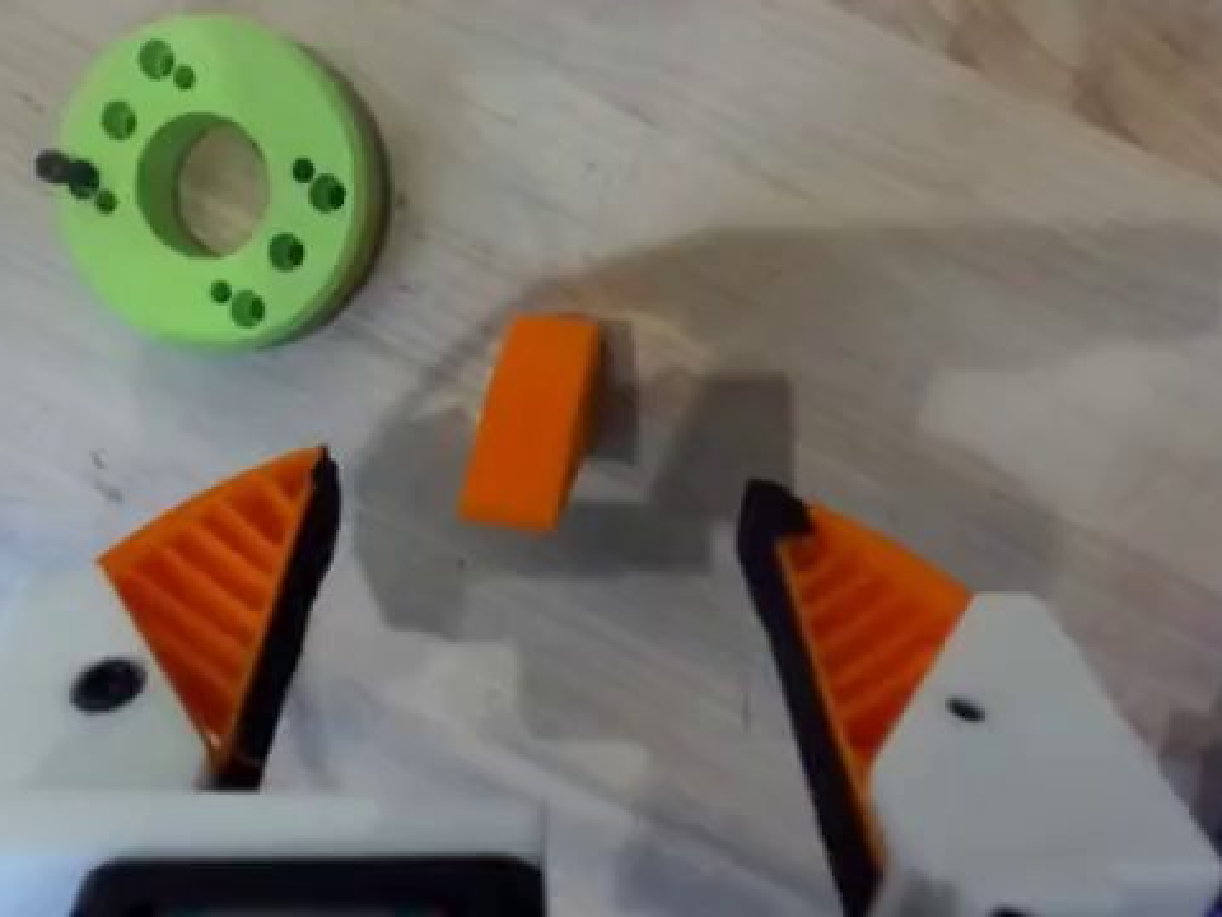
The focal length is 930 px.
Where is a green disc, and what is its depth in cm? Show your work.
Pixel: (197, 75)
Edge pixels: (98, 175), (383, 186)
Size in the image = √((383 − 98)² + (186 − 175)²) = 285 px
Real size ≈ 7.7 cm
Distance from the camera = focal length × real size ÷ size in the image = 930 × 7.7 ÷ 285 = 25.1 cm
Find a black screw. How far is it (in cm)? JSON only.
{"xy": [62, 169], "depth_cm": 24.4}
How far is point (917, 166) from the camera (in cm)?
24.3
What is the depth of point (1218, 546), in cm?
24.6
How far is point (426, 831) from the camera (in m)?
0.114
